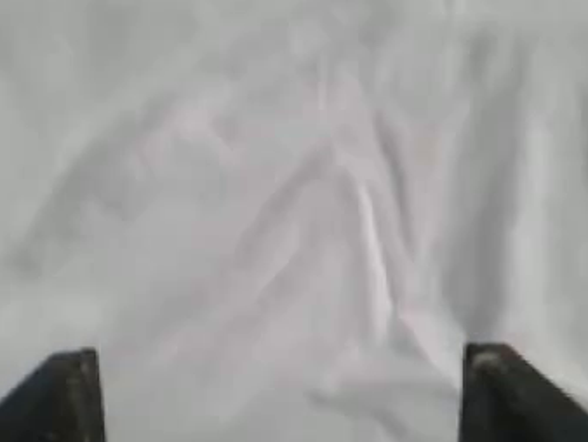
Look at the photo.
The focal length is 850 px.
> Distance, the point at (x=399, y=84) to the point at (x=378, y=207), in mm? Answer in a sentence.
It comes to 28 mm.
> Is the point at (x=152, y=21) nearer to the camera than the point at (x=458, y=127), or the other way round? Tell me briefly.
Should be the point at (x=152, y=21).
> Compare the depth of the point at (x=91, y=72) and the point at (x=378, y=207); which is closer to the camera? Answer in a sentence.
Pretty sure it's the point at (x=91, y=72).
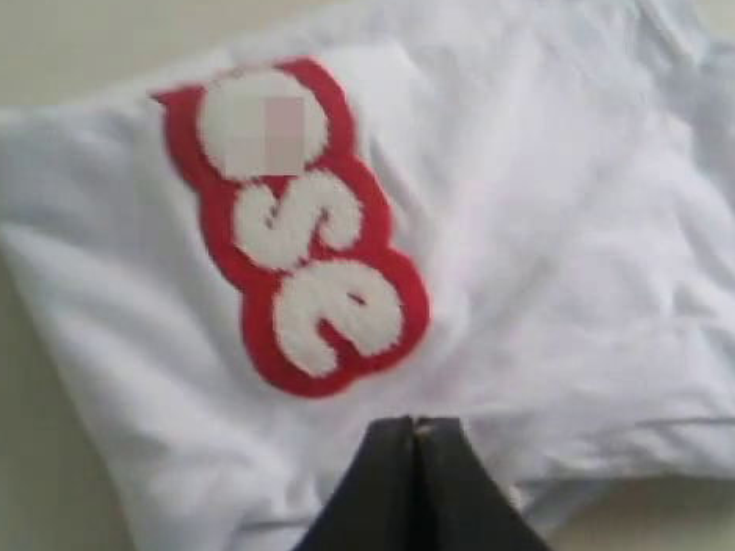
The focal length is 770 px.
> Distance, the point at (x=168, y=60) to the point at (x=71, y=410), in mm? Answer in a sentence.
It comes to 155 mm.
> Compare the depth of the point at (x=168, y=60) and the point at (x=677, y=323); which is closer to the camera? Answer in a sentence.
Pretty sure it's the point at (x=677, y=323).
